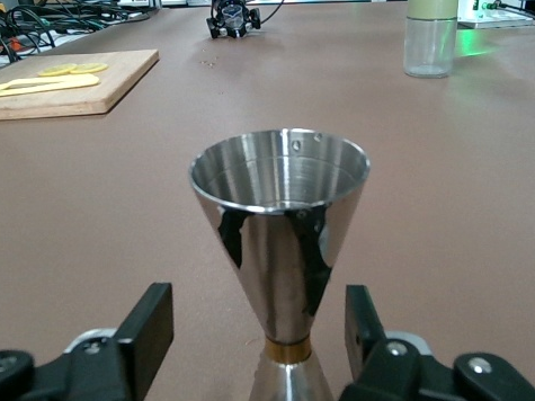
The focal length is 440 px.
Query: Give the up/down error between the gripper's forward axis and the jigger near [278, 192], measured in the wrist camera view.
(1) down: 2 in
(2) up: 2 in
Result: 2
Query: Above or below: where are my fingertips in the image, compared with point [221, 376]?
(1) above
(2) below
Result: 1
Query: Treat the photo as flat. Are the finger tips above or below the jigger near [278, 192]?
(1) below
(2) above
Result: 1
